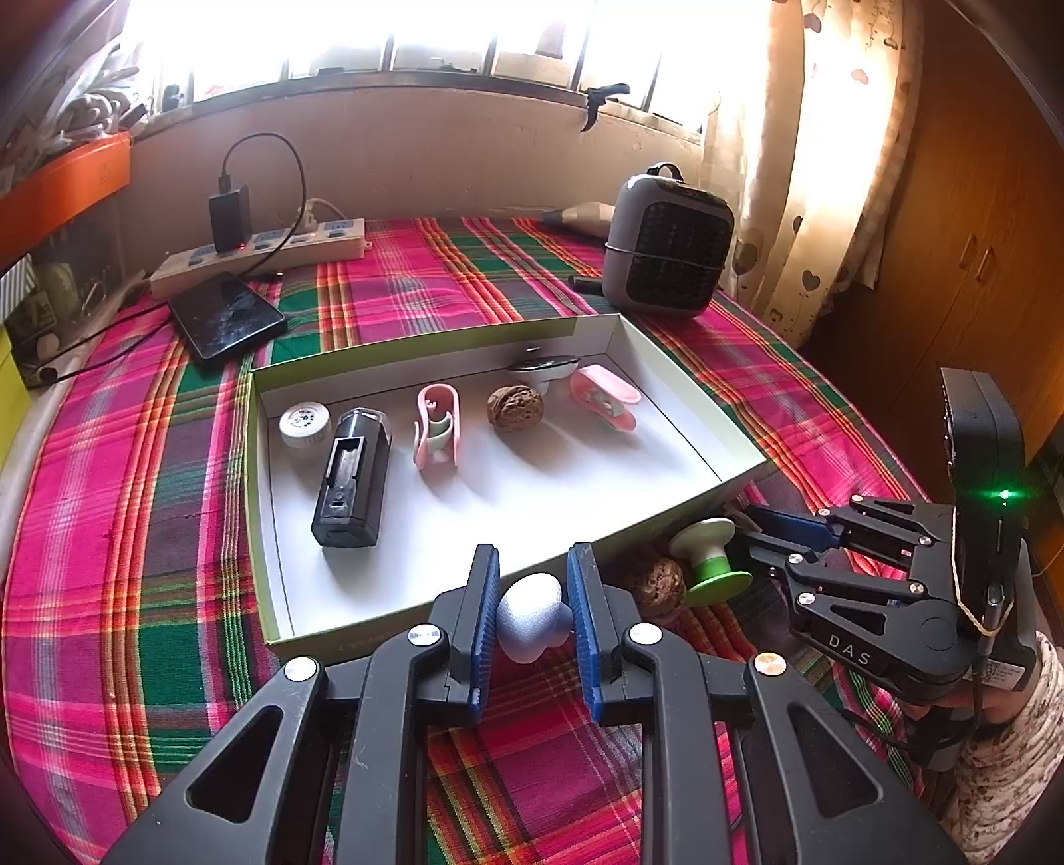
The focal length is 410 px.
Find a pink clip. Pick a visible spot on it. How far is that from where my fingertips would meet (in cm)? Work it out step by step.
Where the fingertips would meet: at (531, 559), depth ≈ 13.1 cm
Pink clip: at (596, 388), depth ≈ 23.6 cm
Ahead = object depth − fingertip depth = 23.6 − 13.1 = 10.5 cm
Right of the fingertips ≈ 3.8 cm
Down from the fingertips ≈ -7.2 cm
Straight-line distance = √(ahead² + right² + down²) = √(10.5² + 3.8² + (-7.2)²) = 13.3 cm
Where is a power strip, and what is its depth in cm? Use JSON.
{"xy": [341, 238], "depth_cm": 34.0}
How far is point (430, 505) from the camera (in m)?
0.184
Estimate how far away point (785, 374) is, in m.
0.357
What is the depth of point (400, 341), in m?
0.211
